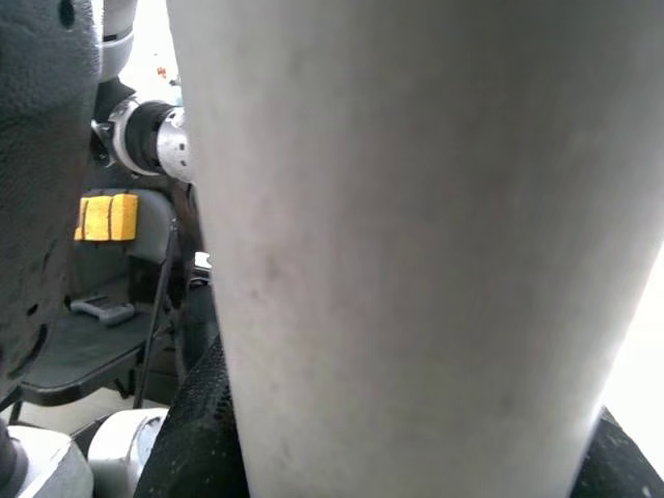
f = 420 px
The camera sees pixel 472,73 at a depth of 37 millimeters.
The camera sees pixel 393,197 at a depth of 42 millimeters.
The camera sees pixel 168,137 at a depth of 310 millimeters.
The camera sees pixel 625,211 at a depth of 43 millimeters.
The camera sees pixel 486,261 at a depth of 43 millimeters.
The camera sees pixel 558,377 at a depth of 51 millimeters.
